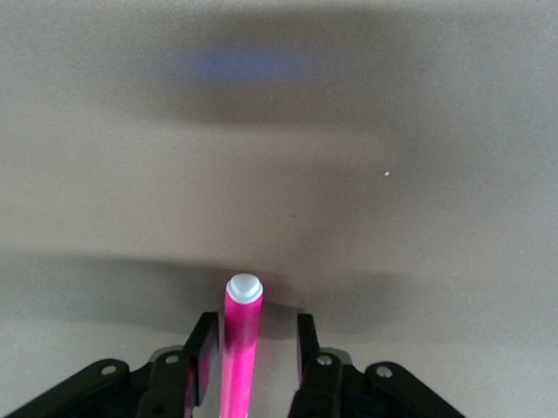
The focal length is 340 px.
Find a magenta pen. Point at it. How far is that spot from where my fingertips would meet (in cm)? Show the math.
Where the fingertips would meet: pixel (258, 333), depth ≈ 16.4 cm
Magenta pen: pixel (245, 289), depth ≈ 13.9 cm
Ahead = object depth - fingertip depth = 13.9 - 16.4 = -2.5 cm
Right of the fingertips ≈ -0.4 cm
Down from the fingertips ≈ -2.7 cm
Straight-line distance = √(ahead² + right² + down²) = √((-2.5)² + (-0.4)² + (-2.7)²) = 3.7 cm
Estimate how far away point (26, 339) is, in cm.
17.1
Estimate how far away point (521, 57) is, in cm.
10.4
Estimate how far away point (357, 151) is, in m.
0.121
